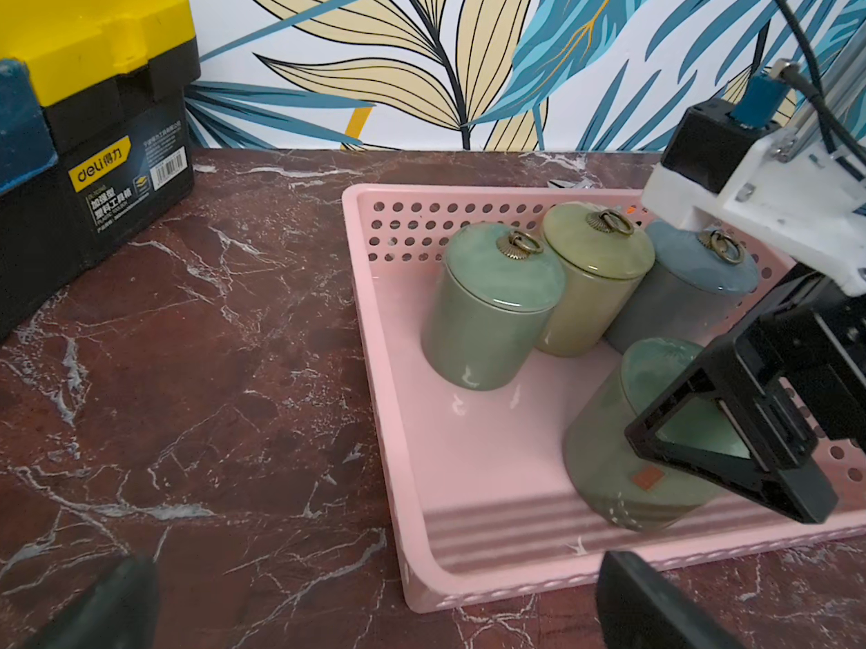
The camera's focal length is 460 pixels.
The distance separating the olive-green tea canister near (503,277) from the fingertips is 21.6 centimeters.
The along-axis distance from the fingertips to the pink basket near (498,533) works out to 12.8 centimeters.
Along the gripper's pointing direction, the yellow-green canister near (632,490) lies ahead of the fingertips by 12.7 centimeters.
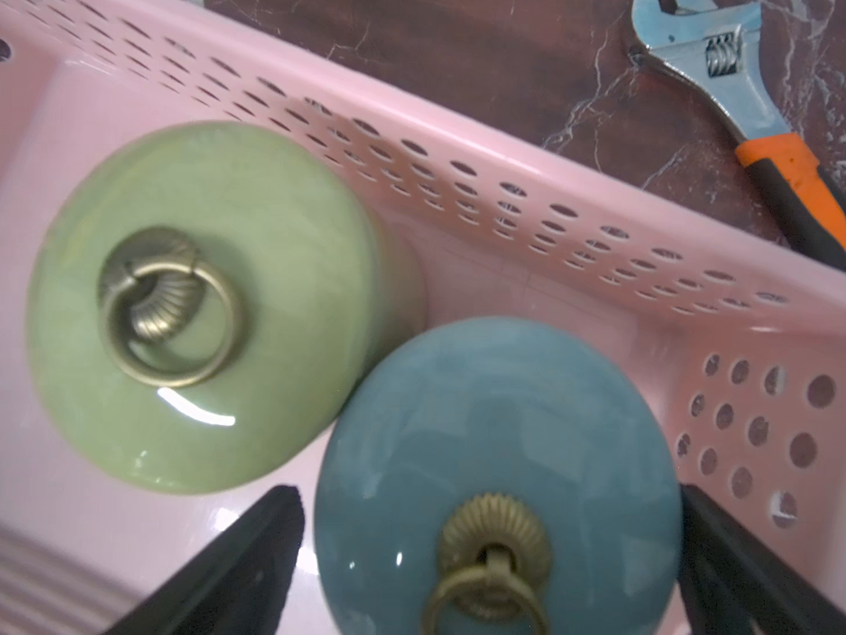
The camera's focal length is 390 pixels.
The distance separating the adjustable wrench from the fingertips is 19.0 centimeters.
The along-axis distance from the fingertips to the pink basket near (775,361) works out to 3.4 centimeters.
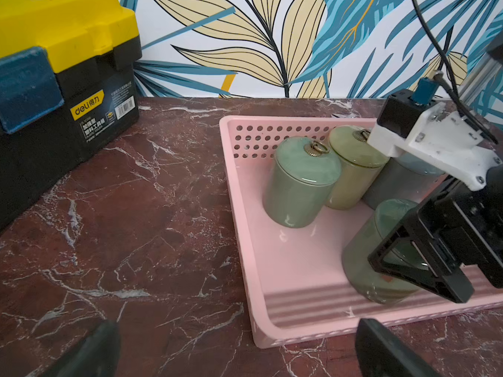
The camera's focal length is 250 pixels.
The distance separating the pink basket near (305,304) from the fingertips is 20.5 centimeters.
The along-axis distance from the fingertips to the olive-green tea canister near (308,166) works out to 19.7 centimeters.
